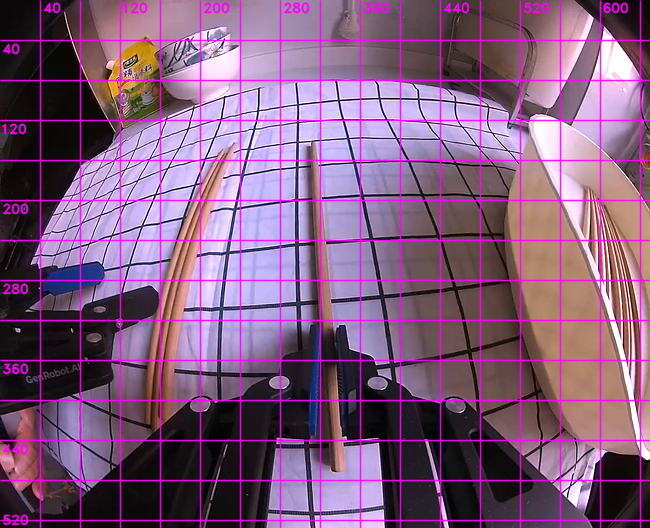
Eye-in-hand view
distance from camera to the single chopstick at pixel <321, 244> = 15.3 centimeters
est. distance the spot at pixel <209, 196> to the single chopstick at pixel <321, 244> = 10.1 centimeters
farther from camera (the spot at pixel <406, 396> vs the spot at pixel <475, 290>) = The spot at pixel <475, 290>
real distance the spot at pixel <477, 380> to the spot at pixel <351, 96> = 29.3 centimeters
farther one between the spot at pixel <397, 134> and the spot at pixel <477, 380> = The spot at pixel <397, 134>
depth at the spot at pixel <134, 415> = 10.6 centimeters
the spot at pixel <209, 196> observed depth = 17.4 centimeters
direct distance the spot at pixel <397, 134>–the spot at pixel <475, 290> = 16.7 centimeters
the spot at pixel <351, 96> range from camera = 23.0 centimeters
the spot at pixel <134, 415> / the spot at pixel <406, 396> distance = 16.1 centimeters
